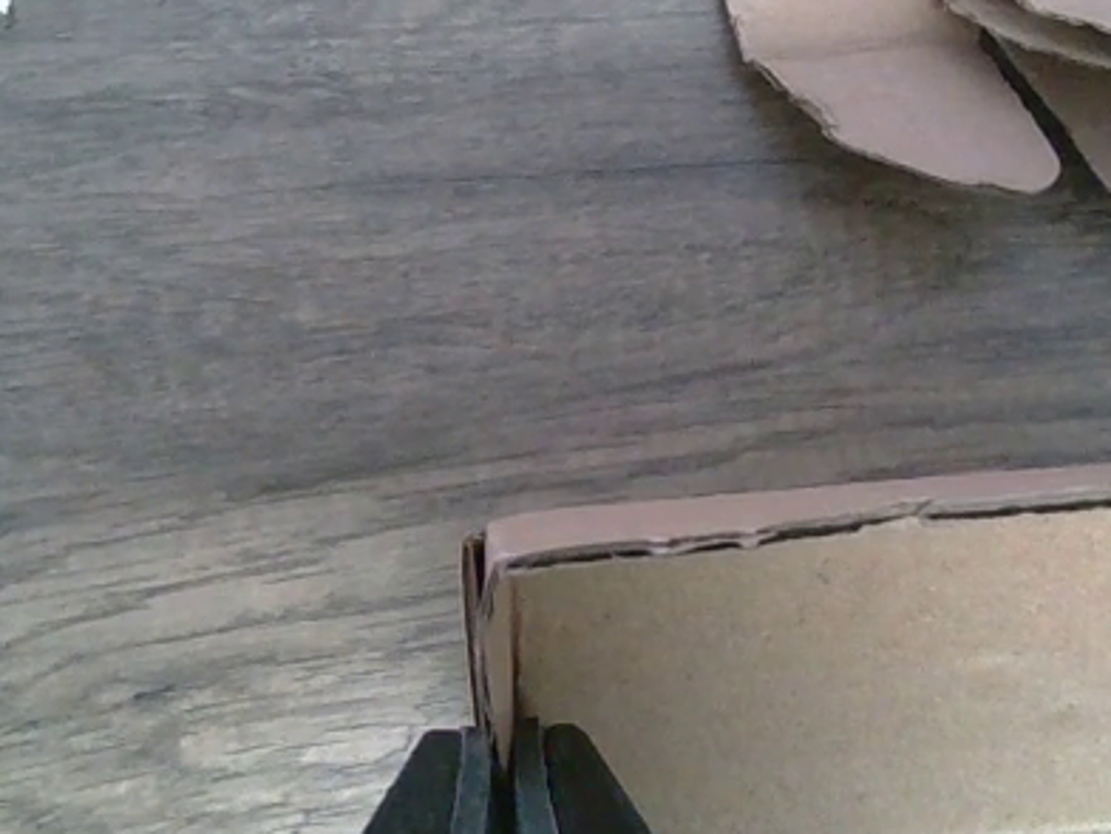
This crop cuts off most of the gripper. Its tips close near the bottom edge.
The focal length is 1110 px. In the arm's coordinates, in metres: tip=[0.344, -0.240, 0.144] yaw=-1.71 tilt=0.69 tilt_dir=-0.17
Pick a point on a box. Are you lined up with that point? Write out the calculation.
Box: at (1106, 648)
Spot straight below the gripper: (489, 729)
Error right in the picture ≈ 0.053 m
Error up in the picture ≈ 0.011 m
Picture right, in the arm's axes = (cos(yaw), sin(yaw)) = (cos(-1.71), sin(-1.71)) = (-0.139, -0.990)
Picture up, in the arm's axes = (-sin(yaw), cos(yaw)) = (0.990, -0.139)
Move = error right × picture right + error up × picture up = 0.053 × (-0.139, -0.990) + 0.011 × (0.990, -0.139) = (0.004, -0.054) m
New position = tip + move = (0.344, -0.240) + (0.004, -0.054) = (0.348, -0.294) m
Distance to move = √(0.004² + (-0.054)²) = 0.054 m
Lined up (within 0.02 m)? 0.054 ≥ 0.02, so no
